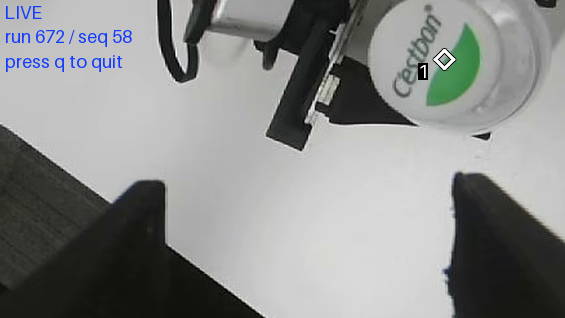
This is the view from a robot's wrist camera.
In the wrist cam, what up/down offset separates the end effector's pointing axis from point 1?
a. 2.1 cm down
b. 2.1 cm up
b
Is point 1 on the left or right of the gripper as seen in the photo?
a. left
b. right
b
